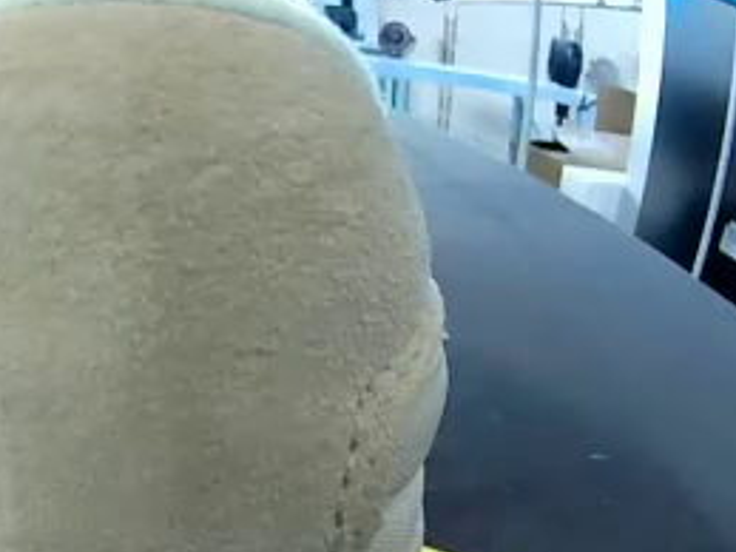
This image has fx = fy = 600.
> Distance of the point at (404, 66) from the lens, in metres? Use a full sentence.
In camera coordinates, the point at (404, 66) has a depth of 2.421 metres.
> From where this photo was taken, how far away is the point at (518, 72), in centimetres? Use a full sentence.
Measured from the camera, the point at (518, 72) is 404.9 centimetres away.
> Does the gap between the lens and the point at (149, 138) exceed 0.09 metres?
no
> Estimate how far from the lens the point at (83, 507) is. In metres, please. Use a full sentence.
Measured from the camera, the point at (83, 507) is 0.047 metres away.
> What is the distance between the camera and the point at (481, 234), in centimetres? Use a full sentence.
The depth of the point at (481, 234) is 40.7 centimetres.
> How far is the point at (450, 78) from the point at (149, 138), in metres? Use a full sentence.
The point at (450, 78) and the point at (149, 138) sit about 2.562 metres from each other.
